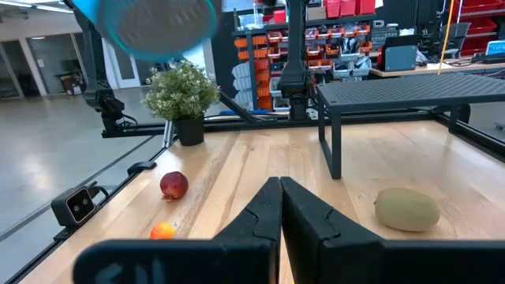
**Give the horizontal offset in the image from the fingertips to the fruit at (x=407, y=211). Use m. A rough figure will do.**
right 0.18

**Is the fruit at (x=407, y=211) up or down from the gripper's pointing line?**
down

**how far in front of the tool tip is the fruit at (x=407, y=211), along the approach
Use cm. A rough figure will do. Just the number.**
16

